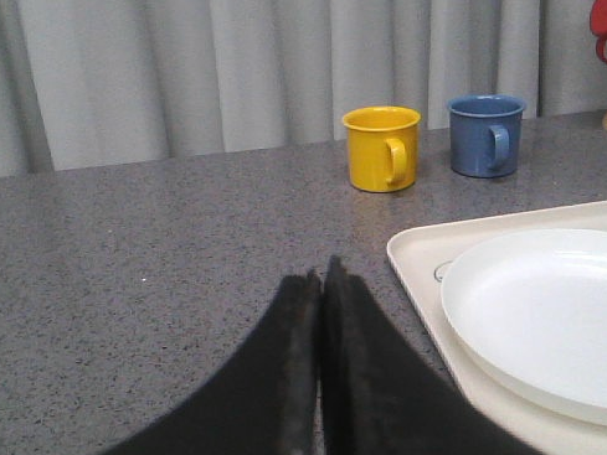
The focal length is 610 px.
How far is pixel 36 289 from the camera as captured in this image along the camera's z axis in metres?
0.487

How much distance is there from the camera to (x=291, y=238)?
1.737ft

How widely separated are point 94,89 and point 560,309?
548 mm

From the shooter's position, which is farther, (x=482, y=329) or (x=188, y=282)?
(x=188, y=282)

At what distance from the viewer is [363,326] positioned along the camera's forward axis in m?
0.098

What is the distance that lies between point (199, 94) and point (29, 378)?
433 mm

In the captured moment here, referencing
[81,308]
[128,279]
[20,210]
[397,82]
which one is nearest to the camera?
[81,308]

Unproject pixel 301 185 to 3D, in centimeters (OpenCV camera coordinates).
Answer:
(-0.3, -4.5, 64.0)

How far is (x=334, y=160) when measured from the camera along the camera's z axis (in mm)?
704

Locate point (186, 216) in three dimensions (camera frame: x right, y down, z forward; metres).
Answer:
(-0.112, -0.011, 0.590)

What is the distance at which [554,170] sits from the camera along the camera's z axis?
62.6 cm

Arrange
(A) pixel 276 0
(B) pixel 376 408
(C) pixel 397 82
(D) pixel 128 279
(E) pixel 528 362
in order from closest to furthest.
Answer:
1. (B) pixel 376 408
2. (E) pixel 528 362
3. (D) pixel 128 279
4. (A) pixel 276 0
5. (C) pixel 397 82

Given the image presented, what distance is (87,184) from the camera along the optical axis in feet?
2.267

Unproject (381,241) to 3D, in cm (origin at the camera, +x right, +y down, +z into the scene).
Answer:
(6.6, 1.1, 51.4)

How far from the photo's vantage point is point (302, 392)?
79 mm

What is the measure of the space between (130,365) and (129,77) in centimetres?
41.2

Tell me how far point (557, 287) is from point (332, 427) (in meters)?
0.371

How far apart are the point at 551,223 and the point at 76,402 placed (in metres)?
0.381

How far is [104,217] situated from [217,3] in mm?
272

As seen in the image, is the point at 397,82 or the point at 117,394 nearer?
the point at 117,394

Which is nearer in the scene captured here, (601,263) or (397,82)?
(601,263)

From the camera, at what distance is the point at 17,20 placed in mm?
677

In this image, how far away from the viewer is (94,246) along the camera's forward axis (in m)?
0.547
